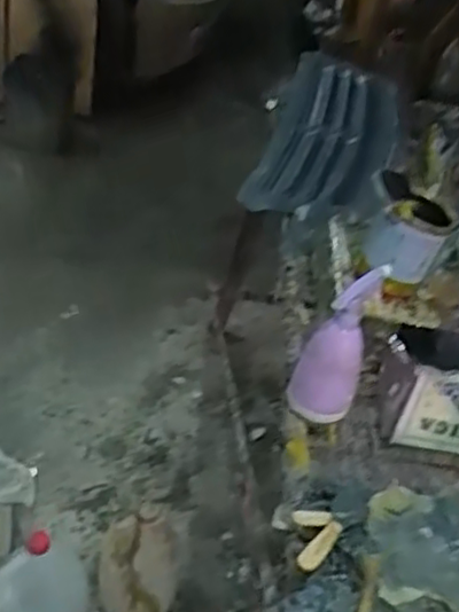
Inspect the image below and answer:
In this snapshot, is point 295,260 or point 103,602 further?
point 103,602

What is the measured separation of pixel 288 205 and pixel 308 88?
47.3 centimetres

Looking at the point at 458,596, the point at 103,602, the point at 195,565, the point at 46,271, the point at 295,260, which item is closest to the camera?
the point at 458,596

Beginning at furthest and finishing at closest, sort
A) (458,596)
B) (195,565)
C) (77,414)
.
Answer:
1. (77,414)
2. (195,565)
3. (458,596)

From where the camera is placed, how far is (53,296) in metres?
2.171

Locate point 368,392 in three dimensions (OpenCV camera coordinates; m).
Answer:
(0.198, 0.123, 1.071)

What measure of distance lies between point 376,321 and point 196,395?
1066mm

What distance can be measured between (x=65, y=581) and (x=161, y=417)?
0.489 m

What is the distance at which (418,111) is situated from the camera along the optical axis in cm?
173.9

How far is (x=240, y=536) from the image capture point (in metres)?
1.657

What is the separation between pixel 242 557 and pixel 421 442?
0.769 m

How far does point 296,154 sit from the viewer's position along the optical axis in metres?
1.539

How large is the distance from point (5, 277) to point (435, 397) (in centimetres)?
151.4

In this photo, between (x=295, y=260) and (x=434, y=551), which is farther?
(x=295, y=260)

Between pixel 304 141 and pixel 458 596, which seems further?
pixel 304 141

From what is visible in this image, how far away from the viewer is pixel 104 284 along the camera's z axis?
224.7 cm

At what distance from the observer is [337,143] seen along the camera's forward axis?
5.032 ft

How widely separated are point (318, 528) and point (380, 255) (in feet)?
1.279

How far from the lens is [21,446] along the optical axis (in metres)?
1.772

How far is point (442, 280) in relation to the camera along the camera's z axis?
122.8 centimetres

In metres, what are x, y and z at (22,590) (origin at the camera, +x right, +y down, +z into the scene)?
(-0.356, 0.490, 1.308)

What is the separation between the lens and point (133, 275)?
7.522ft

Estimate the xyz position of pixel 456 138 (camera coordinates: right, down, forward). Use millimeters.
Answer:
(447, -332, 1496)
